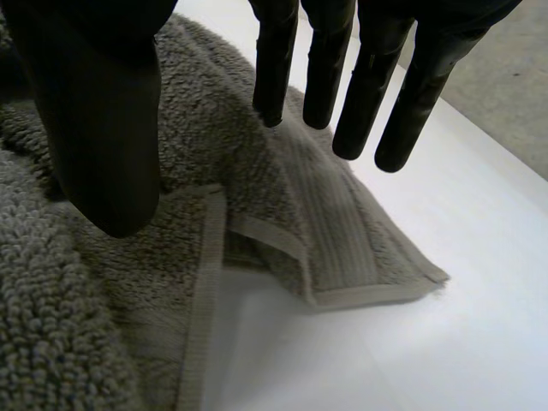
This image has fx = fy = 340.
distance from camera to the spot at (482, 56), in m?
~0.624 m
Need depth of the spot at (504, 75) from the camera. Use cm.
~59.4 cm
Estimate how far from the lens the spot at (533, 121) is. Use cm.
~55.8 cm
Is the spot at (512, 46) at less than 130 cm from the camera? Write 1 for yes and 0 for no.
1
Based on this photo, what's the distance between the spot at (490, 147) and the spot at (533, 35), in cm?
~20.3 cm
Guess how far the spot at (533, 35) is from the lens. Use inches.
~22.0 in
